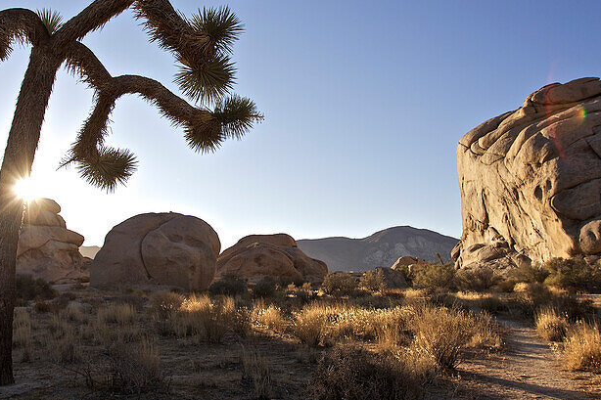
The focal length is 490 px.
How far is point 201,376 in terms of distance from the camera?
704cm

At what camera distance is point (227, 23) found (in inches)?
341

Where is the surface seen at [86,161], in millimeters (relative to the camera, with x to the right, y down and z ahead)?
(-4159, -739, 9043)

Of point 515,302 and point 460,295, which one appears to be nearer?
point 515,302

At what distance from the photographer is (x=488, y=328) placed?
9756 mm

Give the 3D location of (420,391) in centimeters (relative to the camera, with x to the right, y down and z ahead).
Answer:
(111, 181, 505)

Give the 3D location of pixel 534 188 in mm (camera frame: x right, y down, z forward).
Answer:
(12955, -801, 29261)

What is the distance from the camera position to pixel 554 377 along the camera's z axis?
709 centimetres

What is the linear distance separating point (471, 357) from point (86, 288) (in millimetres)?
21415

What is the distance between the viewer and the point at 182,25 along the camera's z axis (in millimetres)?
7602

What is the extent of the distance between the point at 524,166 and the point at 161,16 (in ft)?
90.0

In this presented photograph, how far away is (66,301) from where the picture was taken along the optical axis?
16507 mm

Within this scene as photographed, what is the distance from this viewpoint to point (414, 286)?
23183 millimetres

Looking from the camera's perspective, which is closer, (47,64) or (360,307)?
(47,64)

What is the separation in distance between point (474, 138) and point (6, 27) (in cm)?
3665

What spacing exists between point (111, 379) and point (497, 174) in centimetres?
3211

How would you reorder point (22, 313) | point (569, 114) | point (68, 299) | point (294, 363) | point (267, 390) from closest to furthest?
point (267, 390), point (294, 363), point (22, 313), point (68, 299), point (569, 114)

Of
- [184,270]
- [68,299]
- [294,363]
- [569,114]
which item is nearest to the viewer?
[294,363]

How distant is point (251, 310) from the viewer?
13458mm

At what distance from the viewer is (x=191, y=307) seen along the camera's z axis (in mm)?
12794

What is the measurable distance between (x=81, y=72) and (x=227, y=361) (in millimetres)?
5307

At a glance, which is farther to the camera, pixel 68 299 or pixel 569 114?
pixel 569 114

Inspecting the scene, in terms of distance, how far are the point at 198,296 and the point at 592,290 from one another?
13.3 meters
